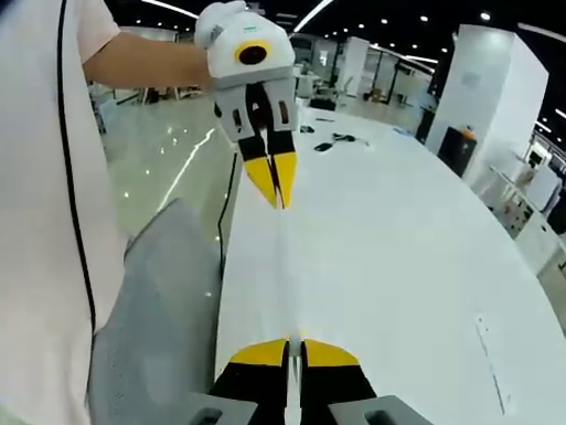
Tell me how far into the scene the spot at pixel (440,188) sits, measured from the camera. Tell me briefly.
Roughly 892 mm.
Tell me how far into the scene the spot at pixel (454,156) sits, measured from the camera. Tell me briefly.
Roughly 2123 mm.
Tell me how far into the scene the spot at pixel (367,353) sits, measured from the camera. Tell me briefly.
Roughly 327 mm.
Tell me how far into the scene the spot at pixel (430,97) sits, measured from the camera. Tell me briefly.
Roughly 2762 mm.
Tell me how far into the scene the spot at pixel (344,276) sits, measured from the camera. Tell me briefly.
Roughly 459 mm.
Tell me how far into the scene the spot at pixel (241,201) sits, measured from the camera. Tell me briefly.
Roughly 612 mm.
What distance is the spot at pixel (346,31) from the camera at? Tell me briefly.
Around 4490 mm.
